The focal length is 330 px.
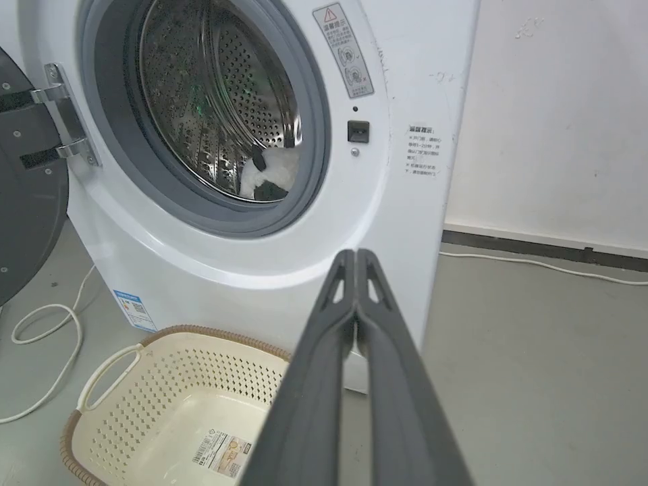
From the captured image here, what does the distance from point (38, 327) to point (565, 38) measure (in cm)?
133.7

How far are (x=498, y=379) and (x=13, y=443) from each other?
889mm

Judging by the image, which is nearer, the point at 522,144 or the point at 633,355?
the point at 633,355

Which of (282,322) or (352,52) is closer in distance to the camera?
(352,52)

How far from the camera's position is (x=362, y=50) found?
0.960ft

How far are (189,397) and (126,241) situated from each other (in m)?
0.305

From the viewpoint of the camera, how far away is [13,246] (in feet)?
1.547

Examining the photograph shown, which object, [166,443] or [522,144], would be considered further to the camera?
[522,144]

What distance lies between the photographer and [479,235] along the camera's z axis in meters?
0.902

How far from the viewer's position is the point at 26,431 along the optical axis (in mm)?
608

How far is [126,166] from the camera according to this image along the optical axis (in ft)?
1.615

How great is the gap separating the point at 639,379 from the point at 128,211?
96.7 centimetres

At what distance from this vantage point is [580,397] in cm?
55.8

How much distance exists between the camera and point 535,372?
0.606 m

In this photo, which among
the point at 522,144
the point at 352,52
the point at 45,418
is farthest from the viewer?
the point at 522,144

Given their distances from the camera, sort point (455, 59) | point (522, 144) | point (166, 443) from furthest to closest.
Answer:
point (522, 144) > point (166, 443) > point (455, 59)

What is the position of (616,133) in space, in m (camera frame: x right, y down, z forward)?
(0.639, -0.241, 0.655)

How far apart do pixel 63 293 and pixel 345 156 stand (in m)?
0.932

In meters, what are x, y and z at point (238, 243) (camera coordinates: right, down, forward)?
(-0.126, 0.000, 0.499)

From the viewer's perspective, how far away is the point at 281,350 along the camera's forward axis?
525 millimetres

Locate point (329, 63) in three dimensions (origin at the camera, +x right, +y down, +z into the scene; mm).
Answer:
(5, -172, 311)

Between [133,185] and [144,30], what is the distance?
0.705 ft

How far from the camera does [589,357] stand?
24.21 inches
